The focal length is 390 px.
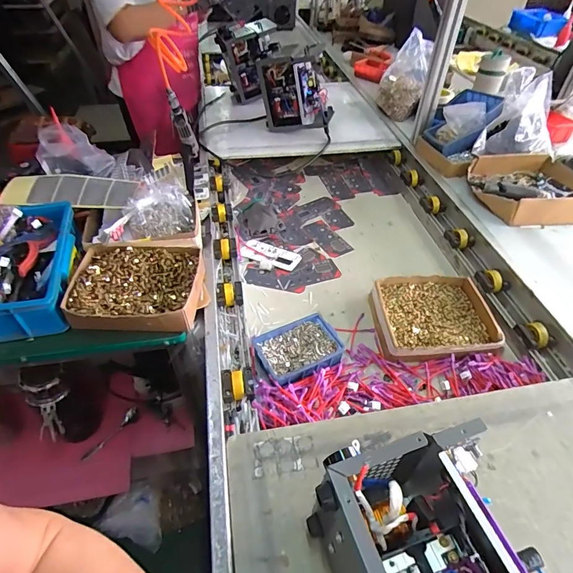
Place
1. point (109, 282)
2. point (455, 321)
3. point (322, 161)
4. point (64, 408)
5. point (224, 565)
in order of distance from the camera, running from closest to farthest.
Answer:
1. point (224, 565)
2. point (109, 282)
3. point (455, 321)
4. point (64, 408)
5. point (322, 161)

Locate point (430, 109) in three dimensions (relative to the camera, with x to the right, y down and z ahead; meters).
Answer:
(0.420, -0.514, 1.126)

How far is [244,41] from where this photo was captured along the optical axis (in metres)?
1.36

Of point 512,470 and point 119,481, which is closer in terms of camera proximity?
point 512,470

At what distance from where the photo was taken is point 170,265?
0.74 m

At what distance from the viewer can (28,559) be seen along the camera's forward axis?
314mm

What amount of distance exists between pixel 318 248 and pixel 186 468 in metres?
0.72

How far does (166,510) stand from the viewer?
1.15 m

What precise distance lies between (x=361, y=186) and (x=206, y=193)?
0.48 metres

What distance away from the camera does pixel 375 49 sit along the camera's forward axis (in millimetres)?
1740

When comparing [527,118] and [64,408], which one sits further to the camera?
[527,118]

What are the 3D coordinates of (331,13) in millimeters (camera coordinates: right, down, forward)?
(230, -1378, 1957)

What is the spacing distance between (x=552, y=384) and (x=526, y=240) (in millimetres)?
385

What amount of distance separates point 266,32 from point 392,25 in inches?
36.33

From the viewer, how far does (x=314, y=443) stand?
21.44 inches

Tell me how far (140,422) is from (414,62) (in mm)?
1456

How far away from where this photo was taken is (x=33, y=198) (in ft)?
2.77

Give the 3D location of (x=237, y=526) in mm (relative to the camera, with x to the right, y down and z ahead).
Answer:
(-59, 293, 473)

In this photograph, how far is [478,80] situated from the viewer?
145.3cm

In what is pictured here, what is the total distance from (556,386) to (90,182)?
956 millimetres

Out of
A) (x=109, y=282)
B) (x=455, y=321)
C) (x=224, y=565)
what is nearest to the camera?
(x=224, y=565)

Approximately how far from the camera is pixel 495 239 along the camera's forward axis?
88.4cm

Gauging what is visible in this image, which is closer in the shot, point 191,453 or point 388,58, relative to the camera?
point 191,453
